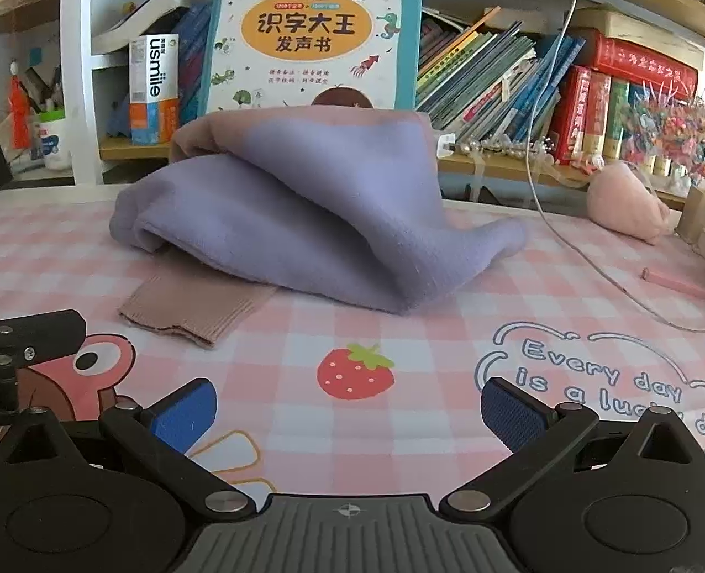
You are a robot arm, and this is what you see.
viewer distance to the point at (463, 178) = 45.9 centimeters
the point at (603, 91) / the point at (665, 440) distance = 61.9 centimeters
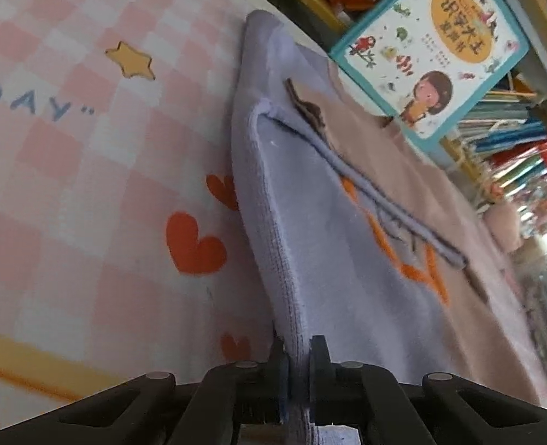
viewer distance to the point at (260, 312) = 19.4 centimeters
the point at (472, 229) / the point at (223, 142) distance = 53.5 centimeters
